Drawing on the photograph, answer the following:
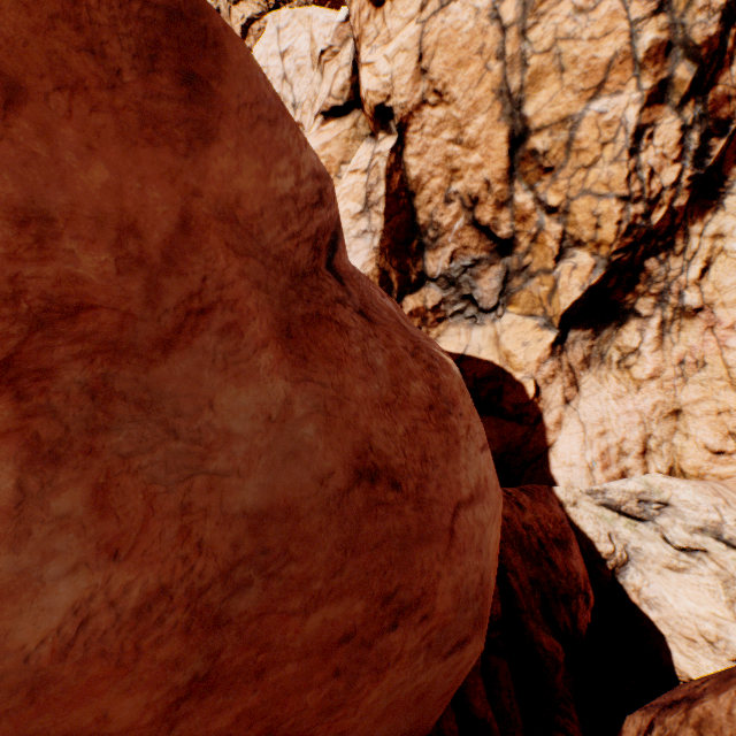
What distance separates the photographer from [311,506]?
7.61 feet

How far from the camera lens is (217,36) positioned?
1794mm

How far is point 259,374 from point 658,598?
16912 millimetres

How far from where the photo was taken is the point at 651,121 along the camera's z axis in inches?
534

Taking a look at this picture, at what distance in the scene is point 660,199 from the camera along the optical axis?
14219 mm

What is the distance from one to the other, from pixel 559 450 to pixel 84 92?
688 inches

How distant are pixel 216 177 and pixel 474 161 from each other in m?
18.0

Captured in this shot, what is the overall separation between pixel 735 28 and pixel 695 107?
2463mm

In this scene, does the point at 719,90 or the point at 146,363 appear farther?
the point at 719,90

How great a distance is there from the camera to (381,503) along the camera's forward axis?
271 centimetres

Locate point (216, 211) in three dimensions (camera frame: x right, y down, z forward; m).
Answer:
(-0.84, -0.87, 2.05)

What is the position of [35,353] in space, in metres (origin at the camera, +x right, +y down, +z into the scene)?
(-1.22, -0.05, 1.34)

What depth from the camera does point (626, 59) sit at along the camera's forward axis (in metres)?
13.1

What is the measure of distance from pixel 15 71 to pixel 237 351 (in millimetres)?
1332

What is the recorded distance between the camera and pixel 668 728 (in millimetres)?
4473

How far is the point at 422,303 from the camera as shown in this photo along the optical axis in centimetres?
1975

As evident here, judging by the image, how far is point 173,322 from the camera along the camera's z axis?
6.15 ft

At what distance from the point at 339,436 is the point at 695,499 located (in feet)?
51.7

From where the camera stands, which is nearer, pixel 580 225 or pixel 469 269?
pixel 580 225

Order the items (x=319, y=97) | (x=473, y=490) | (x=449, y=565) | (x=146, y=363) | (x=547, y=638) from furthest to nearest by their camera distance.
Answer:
(x=319, y=97), (x=547, y=638), (x=473, y=490), (x=449, y=565), (x=146, y=363)

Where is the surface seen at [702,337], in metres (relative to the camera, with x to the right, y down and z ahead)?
(14.04, -1.28, 15.46)

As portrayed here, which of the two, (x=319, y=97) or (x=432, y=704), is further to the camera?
(x=319, y=97)

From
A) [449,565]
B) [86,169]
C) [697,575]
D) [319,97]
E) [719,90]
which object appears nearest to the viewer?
[86,169]
